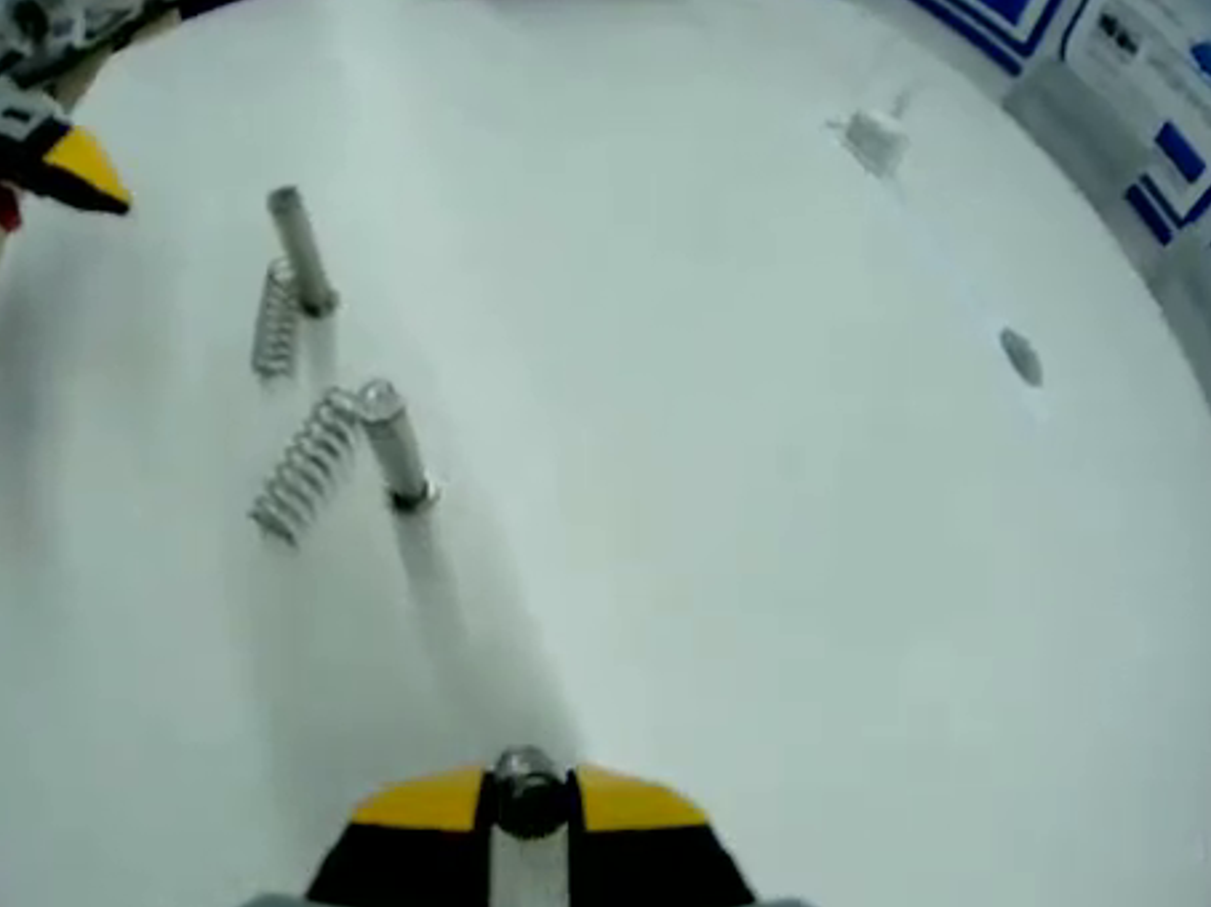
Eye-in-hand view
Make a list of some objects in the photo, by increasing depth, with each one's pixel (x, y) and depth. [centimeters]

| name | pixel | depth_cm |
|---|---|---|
| metal coil spring | [316, 454] | 17.9 |
| metal coil spring | [276, 326] | 19.5 |

